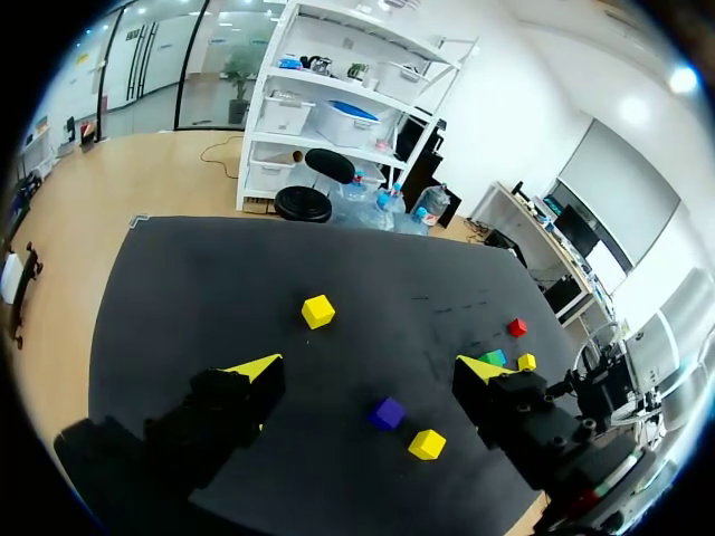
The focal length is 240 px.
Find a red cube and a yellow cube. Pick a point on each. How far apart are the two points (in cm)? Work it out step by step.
Red cube: pixel (517, 328), depth ≈ 45.9 cm
Yellow cube: pixel (318, 312), depth ≈ 29.1 cm
Difference across the image ≈ 41.9 cm
Depth difference = 45.9 - 29.1 = 16.8 cm
Distance = √(difference across the image² + depth difference²) = √(41.9² + 16.8²) = 45.1 cm
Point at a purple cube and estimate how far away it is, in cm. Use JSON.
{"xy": [388, 413], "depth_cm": 23.3}
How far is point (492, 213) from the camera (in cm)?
275.6
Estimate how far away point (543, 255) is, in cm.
234.0
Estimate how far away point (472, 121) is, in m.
1.73
